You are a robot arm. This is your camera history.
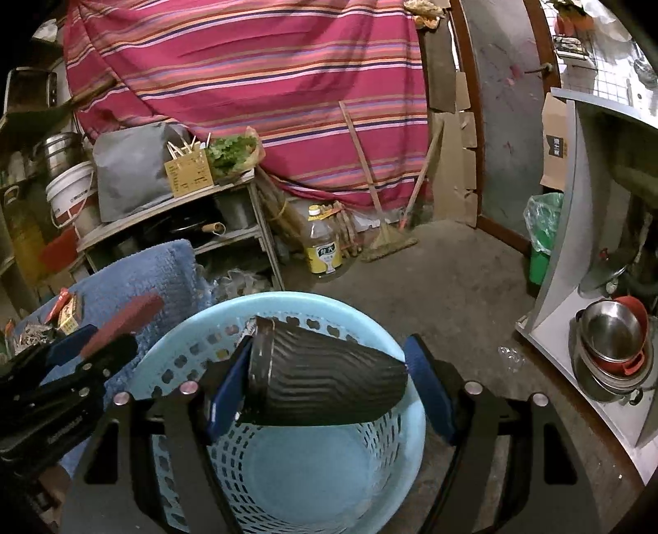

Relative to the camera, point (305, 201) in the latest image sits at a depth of 49 inches.
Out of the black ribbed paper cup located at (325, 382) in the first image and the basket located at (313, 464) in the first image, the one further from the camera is the basket.
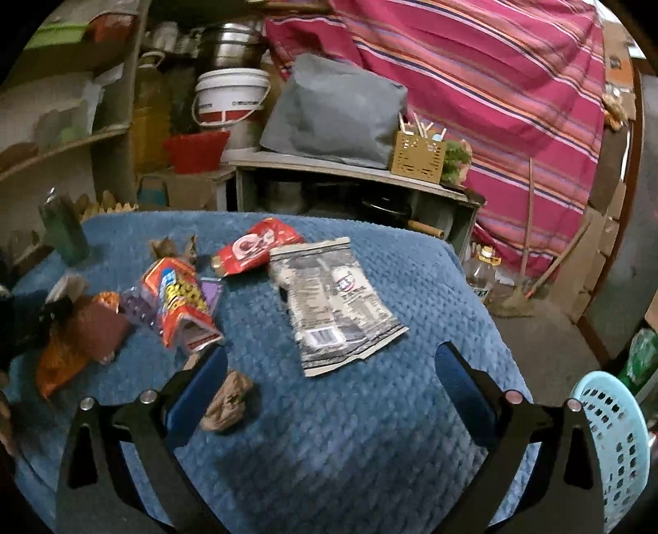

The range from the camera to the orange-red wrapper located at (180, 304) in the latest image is 7 inches.
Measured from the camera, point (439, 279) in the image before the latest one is 41 inches away.
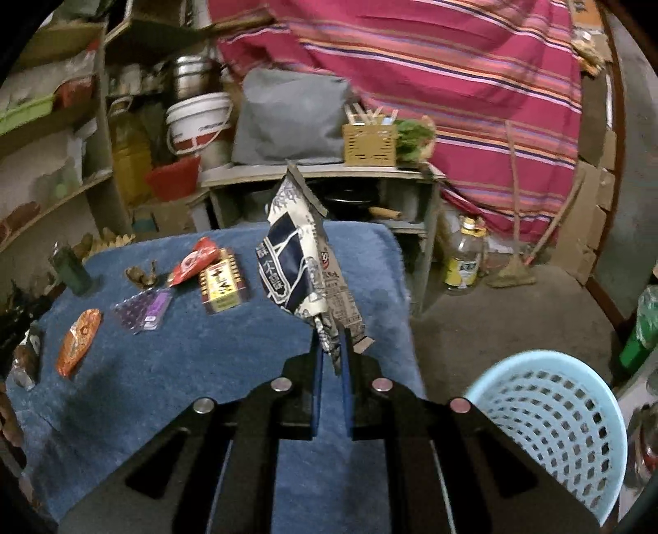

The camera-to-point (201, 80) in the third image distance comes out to 28 inches.
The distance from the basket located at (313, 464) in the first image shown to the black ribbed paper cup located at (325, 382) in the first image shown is 10 inches.
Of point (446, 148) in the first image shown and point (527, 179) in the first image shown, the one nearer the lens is point (527, 179) in the first image shown.
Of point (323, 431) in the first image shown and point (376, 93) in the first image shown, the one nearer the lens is point (323, 431) in the first image shown.
